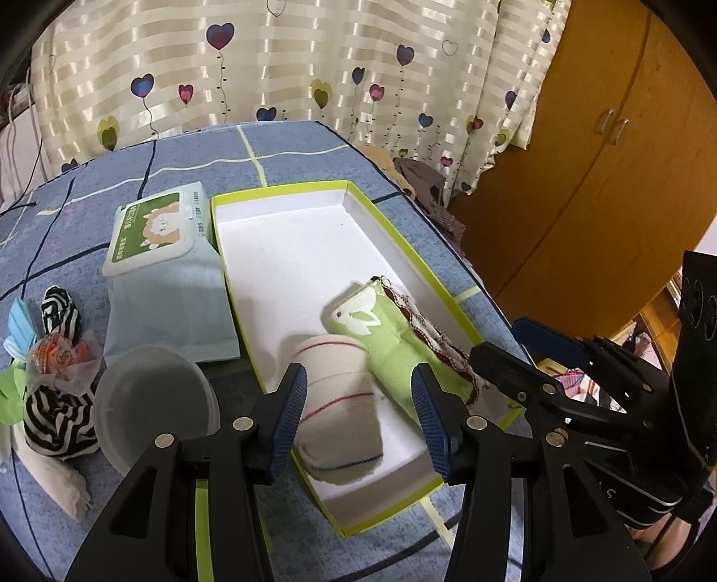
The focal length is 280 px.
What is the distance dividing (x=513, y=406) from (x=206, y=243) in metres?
0.239

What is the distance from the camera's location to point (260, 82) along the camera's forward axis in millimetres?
412

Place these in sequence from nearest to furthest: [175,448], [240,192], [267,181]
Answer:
[175,448]
[240,192]
[267,181]

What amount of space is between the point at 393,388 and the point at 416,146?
0.858m

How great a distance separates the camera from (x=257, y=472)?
6.4 centimetres

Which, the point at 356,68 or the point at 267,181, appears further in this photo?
the point at 356,68

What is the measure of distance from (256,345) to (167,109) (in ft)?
1.718

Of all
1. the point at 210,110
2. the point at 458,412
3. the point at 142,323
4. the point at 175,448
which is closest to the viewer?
the point at 175,448

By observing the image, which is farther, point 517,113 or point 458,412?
point 517,113

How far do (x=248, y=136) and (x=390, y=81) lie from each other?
17.35 inches

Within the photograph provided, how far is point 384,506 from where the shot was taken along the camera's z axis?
12.5cm

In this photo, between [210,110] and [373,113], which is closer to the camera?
[210,110]

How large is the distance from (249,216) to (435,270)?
20.0cm

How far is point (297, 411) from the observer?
0.323ft

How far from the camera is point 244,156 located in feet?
1.146

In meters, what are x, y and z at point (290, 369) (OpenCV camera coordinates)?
(-0.028, 0.029, 0.113)

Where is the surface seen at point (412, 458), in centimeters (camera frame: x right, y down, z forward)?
(3.7, 10.5, 16.0)

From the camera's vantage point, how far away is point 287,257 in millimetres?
242

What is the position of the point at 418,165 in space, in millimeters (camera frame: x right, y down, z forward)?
(204, -446, 821)

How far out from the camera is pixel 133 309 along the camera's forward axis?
0.116 m

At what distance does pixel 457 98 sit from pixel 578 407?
2.790ft

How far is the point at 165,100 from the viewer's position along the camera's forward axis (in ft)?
1.058

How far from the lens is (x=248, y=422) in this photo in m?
0.078
